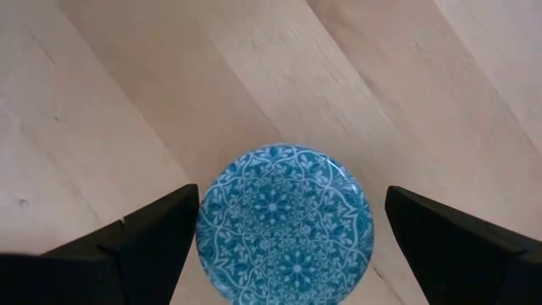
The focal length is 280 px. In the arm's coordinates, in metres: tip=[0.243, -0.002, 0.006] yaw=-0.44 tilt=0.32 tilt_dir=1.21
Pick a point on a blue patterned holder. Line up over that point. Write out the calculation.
Blue patterned holder: at (284, 235)
Spot straight below the gripper: (296, 199)
Offset right in the picture: about -0.006 m
Offset up in the picture: about -0.009 m
Picture right, in the arm's axes = (cos(yaw), sin(yaw)) = (cos(-0.44), sin(-0.44)) = (0.905, -0.426)
Picture up, in the arm's axes = (-sin(yaw), cos(yaw)) = (0.426, 0.905)
Move = offset right * picture right + offset up * picture up = -0.006 * (0.905, -0.426) + (-0.009) * (0.426, 0.905) = (-0.009, -0.006) m
New position = tip + move = (0.243, -0.002) + (-0.009, -0.006) = (0.234, -0.008) m
Distance to move = sqrt((-0.009)^2 + (-0.006)^2) = 0.011 m
Already lined up (within 0.02 m)? 0.011 < 0.02, so yes
